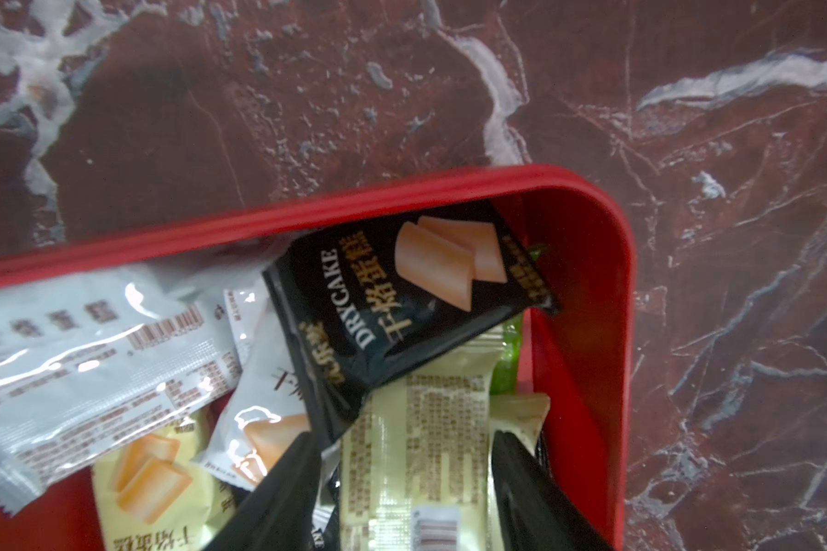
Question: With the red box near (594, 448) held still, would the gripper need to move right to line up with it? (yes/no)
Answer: Yes

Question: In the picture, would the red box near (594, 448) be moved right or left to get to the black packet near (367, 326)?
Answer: left

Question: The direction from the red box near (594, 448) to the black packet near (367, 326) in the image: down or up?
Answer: up

